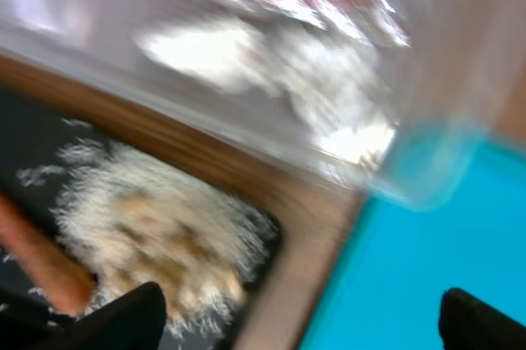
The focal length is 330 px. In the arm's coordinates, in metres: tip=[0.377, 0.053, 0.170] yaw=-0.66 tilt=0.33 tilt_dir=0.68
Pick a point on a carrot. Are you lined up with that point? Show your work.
Carrot: pixel (55, 273)
Where the gripper would land: (285, 194)
Offset right in the image ~ -0.167 m
Offset up in the image ~ -0.052 m
Image right, in the arm's axes = (cos(yaw), sin(yaw)) = (cos(-0.66), sin(-0.66)) = (0.790, -0.613)
Image up, in the arm's axes = (-sin(yaw), cos(yaw)) = (0.613, 0.790)
Move = offset right * image right + offset up * image up = -0.167 * (0.790, -0.613) + (-0.052) * (0.613, 0.790) = (-0.164, 0.061) m
New position = tip + move = (0.377, 0.053) + (-0.164, 0.061) = (0.213, 0.114) m
Length of the move = sqrt((-0.164)**2 + 0.061**2) = 0.175 m
Lined up (within 0.02 m)? 0.175 >= 0.02, so no
